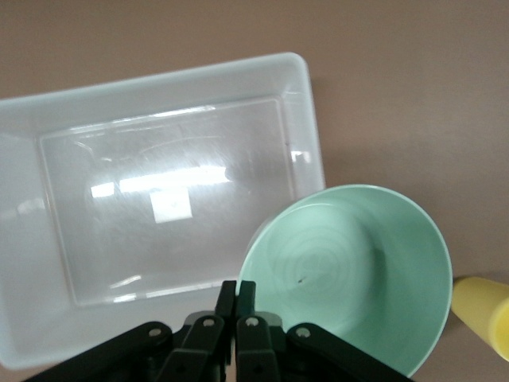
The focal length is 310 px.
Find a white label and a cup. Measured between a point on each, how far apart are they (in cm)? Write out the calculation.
White label: at (170, 203), depth ≈ 37.1 cm
Cup: at (352, 262), depth ≈ 21.2 cm
Gap across the image ≈ 17.4 cm
Depth gap = 37.1 − 21.2 = 15.9 cm
Distance = √(gap across the image² + depth gap²) = √(17.4² + 15.9²) = 23.6 cm
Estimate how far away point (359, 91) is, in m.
0.369
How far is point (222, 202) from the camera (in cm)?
37.3
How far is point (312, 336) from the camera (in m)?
0.107
